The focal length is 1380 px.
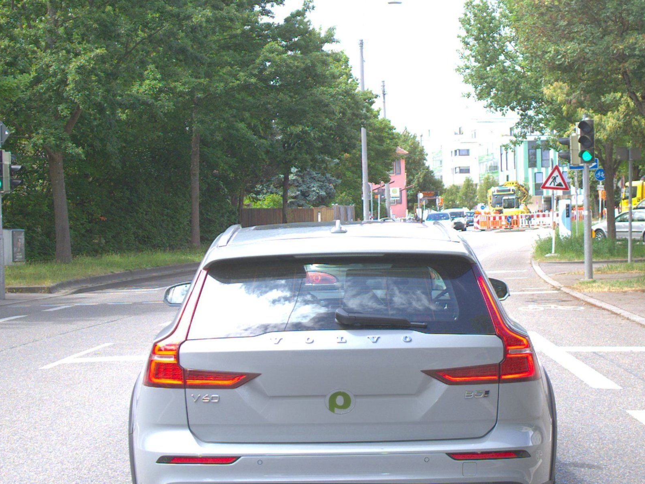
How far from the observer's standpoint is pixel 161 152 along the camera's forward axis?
53.5m

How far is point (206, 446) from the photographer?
5.40m

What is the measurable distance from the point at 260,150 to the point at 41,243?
15.0m

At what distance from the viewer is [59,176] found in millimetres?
47062

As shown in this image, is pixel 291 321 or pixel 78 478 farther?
pixel 78 478

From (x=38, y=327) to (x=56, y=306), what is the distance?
18.8ft

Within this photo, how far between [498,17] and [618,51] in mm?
18259

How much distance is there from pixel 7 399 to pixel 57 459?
11.8 ft

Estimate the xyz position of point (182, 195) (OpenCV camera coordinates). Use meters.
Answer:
(-5.75, -1.90, 56.42)

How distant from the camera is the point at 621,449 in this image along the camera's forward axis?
906cm

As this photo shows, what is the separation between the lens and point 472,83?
4235cm

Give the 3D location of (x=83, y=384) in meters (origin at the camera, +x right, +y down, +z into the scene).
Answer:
(-2.33, 1.38, 13.43)

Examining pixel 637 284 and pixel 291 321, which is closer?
pixel 291 321

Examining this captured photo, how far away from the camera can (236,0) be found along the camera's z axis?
39.4m

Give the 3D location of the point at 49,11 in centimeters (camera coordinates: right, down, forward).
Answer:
(-824, -690, 4150)

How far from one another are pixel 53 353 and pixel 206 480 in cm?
1204

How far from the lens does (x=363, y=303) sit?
704cm

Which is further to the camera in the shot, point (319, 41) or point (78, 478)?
point (319, 41)

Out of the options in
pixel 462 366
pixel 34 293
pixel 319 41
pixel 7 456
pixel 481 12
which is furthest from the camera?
pixel 319 41

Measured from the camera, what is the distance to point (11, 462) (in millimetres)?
8928

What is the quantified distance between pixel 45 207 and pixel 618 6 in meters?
27.6

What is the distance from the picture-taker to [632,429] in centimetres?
986

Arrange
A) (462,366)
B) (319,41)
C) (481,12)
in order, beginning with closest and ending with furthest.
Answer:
1. (462,366)
2. (481,12)
3. (319,41)
